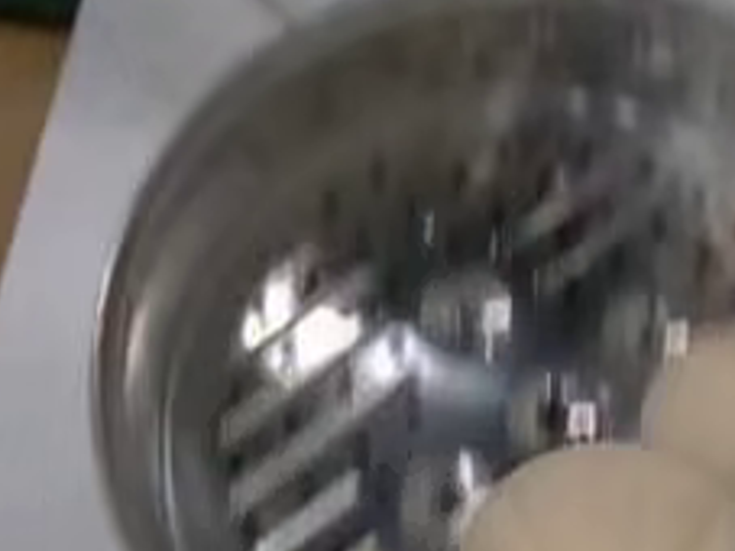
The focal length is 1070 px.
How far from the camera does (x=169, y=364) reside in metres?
0.39

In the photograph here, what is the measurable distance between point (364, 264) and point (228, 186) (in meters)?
0.06

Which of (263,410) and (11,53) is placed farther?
(11,53)

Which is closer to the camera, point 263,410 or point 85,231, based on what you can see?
point 263,410

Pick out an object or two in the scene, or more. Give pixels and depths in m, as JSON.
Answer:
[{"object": "steamer", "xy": [192, 264], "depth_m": 0.401}]

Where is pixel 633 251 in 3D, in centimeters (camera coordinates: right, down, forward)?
(11.1, -1.0, 43.9)

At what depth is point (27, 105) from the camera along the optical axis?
60.28 inches

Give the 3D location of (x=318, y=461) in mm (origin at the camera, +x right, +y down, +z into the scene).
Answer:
(-17, 70, 403)

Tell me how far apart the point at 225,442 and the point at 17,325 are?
23.0 centimetres

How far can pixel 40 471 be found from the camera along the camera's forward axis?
1.831 ft

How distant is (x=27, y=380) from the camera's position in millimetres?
581

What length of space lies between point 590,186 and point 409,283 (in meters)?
0.09

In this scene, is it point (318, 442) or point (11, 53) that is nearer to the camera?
point (318, 442)

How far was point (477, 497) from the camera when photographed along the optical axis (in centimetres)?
39.5

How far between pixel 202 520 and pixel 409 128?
18.0 centimetres

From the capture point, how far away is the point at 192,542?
1.225ft

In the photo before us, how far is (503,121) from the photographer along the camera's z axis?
0.46 metres

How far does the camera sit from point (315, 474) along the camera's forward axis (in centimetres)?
40.1
